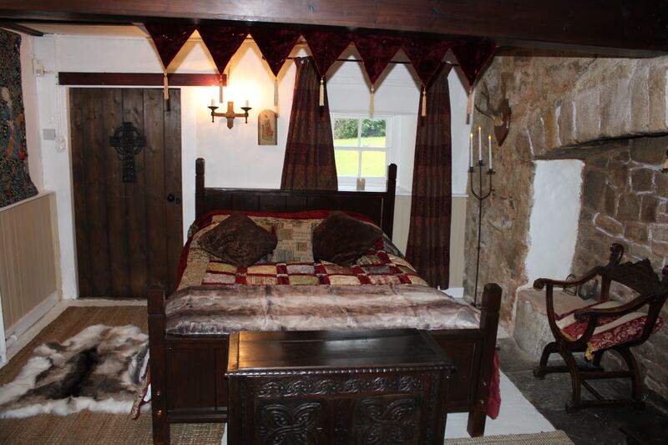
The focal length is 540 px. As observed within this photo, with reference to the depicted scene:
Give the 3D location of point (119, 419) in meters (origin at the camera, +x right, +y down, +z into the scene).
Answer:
(-1.18, 1.09, 3.01)

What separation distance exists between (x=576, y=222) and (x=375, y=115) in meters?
1.95

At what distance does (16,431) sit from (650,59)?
12.5 feet

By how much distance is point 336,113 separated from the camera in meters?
4.81

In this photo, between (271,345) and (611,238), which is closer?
(271,345)

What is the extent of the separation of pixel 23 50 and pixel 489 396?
4175mm

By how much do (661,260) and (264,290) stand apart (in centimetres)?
240

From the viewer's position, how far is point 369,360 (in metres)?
2.25

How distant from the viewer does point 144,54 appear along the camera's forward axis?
4.48 m

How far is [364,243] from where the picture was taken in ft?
13.3

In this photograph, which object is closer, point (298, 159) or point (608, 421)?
point (608, 421)

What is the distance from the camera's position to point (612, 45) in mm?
2576

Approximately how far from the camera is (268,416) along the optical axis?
222 centimetres

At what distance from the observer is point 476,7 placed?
2.45 metres

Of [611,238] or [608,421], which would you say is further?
[611,238]

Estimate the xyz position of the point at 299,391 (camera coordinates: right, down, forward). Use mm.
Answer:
(-140, 684, 2199)

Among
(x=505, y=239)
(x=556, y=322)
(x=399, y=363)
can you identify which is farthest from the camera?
(x=505, y=239)

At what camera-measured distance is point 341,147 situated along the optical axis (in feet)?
16.5

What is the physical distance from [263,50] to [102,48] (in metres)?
2.23

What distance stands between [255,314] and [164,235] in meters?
2.30

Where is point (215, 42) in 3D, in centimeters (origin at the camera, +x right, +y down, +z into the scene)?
(-61, -93, 283)

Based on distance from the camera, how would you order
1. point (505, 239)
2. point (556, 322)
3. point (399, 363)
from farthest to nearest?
point (505, 239), point (556, 322), point (399, 363)

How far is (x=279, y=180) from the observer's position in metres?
4.75
